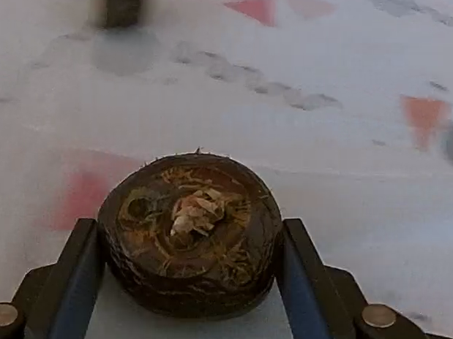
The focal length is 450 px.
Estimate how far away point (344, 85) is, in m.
0.180
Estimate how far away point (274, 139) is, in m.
0.160
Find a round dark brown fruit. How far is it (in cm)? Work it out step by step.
Position in the image: (191, 226)
Opposite edges: (105, 247), (280, 227)
Size in the image = sqrt((280 - 105)^2 + (247 - 227)^2) = 176 px
Actual size ≈ 4.4 cm
Depth = focal length * actual size / size in the image = 450 * 4.4 / 176 = 11.3 cm
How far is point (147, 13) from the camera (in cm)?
20.4
